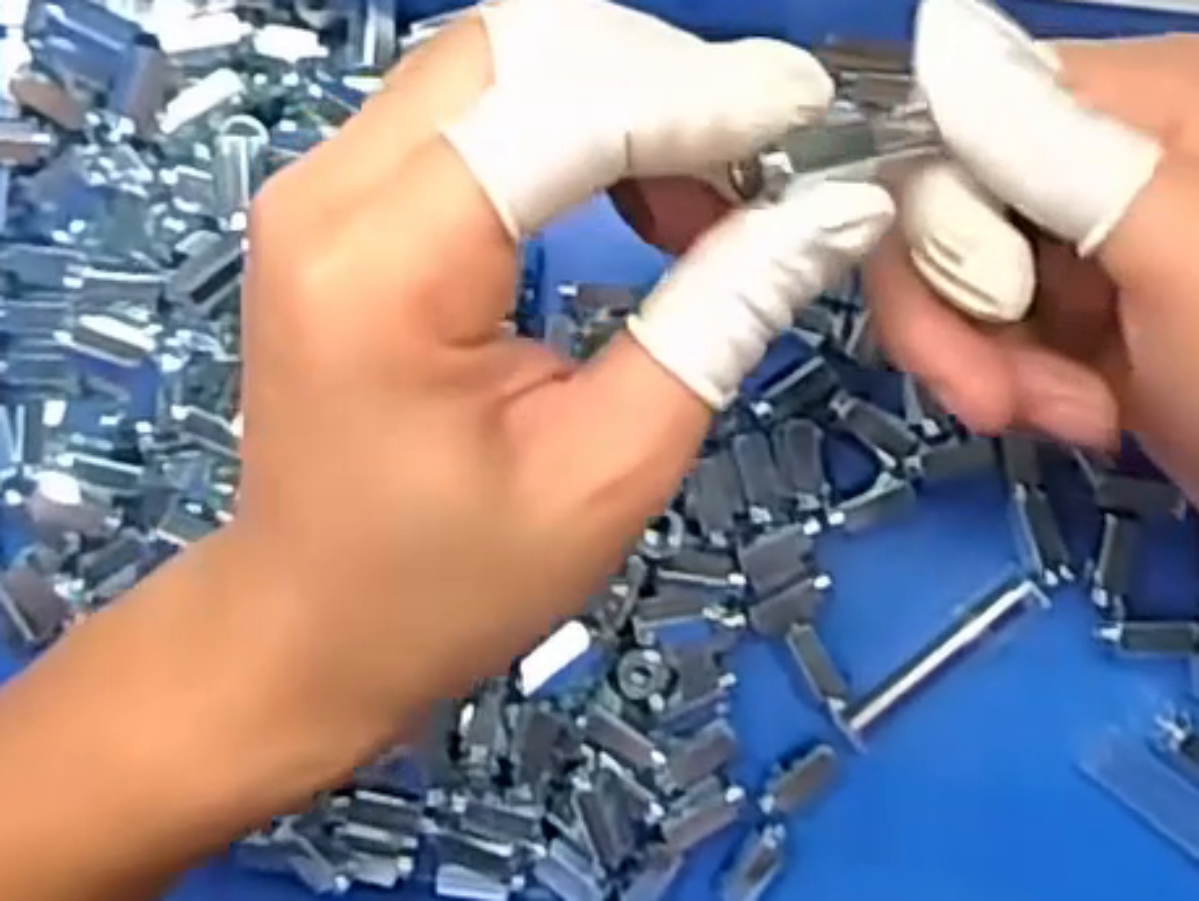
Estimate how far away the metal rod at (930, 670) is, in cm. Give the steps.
Edge pixels: (841, 732), (1039, 582)
Real size ≈ 5.9 cm
Size in the image = √((1039 - 841)² + (732 - 582)²) = 248 px
Focal length ≈ 1480 px
Distance = focal length × real size / size in the image = 1480 × 5.9 / 248 = 35.2 cm
